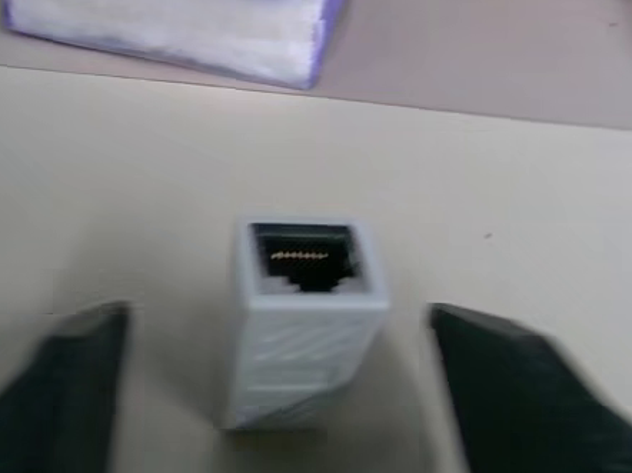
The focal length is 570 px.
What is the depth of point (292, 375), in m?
0.090
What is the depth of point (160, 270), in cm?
12.3
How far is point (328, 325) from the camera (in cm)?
8.4
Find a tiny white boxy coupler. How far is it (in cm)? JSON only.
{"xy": [303, 322], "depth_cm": 8.4}
